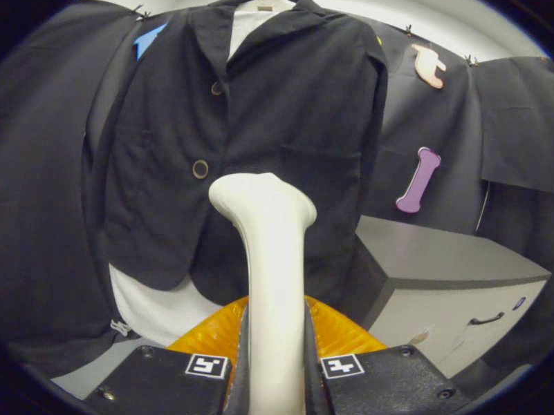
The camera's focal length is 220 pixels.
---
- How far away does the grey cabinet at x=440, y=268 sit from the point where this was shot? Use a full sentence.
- The distance from the camera to the grey cabinet at x=440, y=268 is 8.3 in.
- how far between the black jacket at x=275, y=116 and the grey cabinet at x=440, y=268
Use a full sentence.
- The 3D distance between the black jacket at x=275, y=116 and the grey cabinet at x=440, y=268 comes to 11.8 in.
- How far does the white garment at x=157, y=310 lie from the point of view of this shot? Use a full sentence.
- The white garment at x=157, y=310 lies at roughly 10.2 in from the camera.
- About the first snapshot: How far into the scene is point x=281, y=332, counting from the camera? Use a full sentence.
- From the lens, point x=281, y=332 is about 3.7 in away.
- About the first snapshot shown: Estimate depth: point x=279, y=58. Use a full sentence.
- Relative to the camera, point x=279, y=58 sits at a depth of 9.2 in.
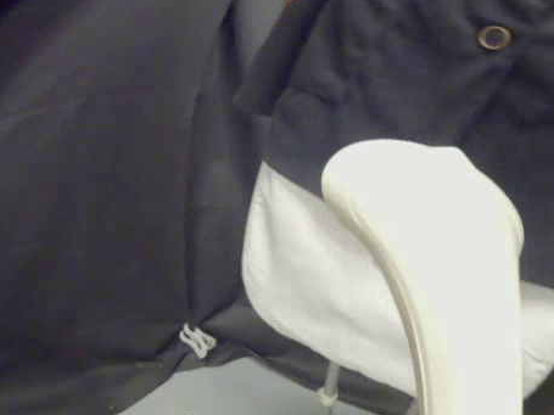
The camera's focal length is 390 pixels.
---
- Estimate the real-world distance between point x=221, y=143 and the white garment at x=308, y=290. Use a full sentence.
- Measured point to point, point x=221, y=143 and the white garment at x=308, y=290 are 29.7 in apart.
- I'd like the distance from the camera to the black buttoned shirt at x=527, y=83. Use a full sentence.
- From the lens, the black buttoned shirt at x=527, y=83 is about 9.2 in away.
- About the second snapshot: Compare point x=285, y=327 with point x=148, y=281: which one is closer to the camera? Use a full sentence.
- Of point x=285, y=327 and point x=148, y=281, the one in front from the camera's view is point x=285, y=327.
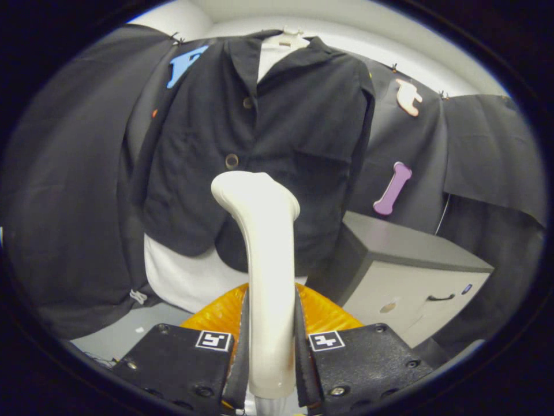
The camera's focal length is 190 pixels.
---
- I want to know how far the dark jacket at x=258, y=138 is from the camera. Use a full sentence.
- The distance between the camera and the dark jacket at x=258, y=138 comes out to 10.8 in.
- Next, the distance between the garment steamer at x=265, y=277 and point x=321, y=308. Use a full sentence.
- The vector from the garment steamer at x=265, y=277 to point x=321, y=308 has a length of 1.7 in.
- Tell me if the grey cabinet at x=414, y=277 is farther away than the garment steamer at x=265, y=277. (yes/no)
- Yes.
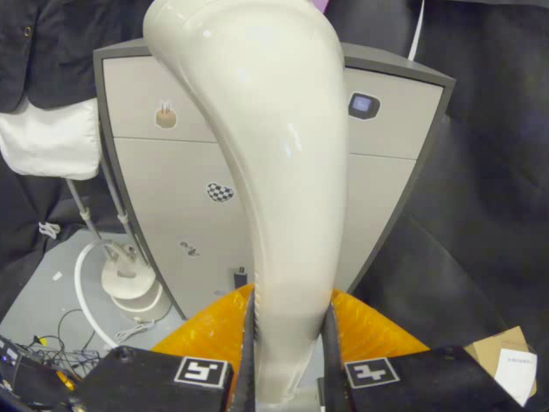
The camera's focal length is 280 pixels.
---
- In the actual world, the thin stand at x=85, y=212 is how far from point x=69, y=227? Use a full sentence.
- Measured point to point, the thin stand at x=85, y=212 and point x=69, y=227 are 33.4 in apart.
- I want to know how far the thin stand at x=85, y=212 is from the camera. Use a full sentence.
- The estimated depth of the thin stand at x=85, y=212 from the camera is 28.6 in.
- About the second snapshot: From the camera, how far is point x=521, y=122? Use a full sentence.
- The range from the camera to point x=521, y=122 is 9.5 in.
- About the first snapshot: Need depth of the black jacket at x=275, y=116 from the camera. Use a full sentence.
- The black jacket at x=275, y=116 sits 9.7 in from the camera.
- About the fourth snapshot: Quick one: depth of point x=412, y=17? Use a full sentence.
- Point x=412, y=17 is at a depth of 25.4 in.
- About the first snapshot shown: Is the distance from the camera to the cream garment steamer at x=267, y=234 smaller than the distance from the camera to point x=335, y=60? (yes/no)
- Yes.
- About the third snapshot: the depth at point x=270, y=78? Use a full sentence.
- Point x=270, y=78 has a depth from the camera of 9.9 in.
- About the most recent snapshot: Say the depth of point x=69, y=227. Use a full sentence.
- The image puts point x=69, y=227 at a depth of 51.1 in.
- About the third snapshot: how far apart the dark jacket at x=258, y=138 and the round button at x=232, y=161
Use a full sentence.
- Between the dark jacket at x=258, y=138 and the round button at x=232, y=161, the distance is 2.3 in.
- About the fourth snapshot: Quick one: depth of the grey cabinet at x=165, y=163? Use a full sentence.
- Looking through the camera, the grey cabinet at x=165, y=163 is about 16.7 in away.
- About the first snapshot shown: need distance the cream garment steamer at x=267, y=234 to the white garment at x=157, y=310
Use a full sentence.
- From the cream garment steamer at x=267, y=234 to the white garment at x=157, y=310 it is 10.5 in.
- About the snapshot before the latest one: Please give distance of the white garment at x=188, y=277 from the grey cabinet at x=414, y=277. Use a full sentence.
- Between the white garment at x=188, y=277 and the grey cabinet at x=414, y=277, the distance is 15.5 in.
